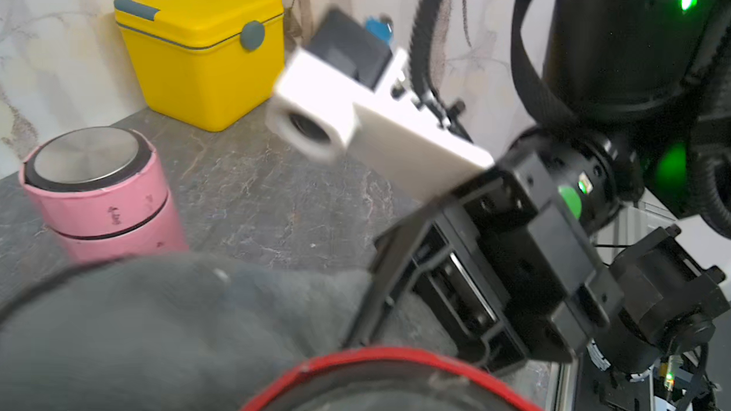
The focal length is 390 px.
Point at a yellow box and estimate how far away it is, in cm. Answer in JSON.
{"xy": [200, 25], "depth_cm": 53.2}
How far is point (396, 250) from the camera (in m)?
0.145
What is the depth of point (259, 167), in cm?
58.5
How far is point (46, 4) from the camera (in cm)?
51.6
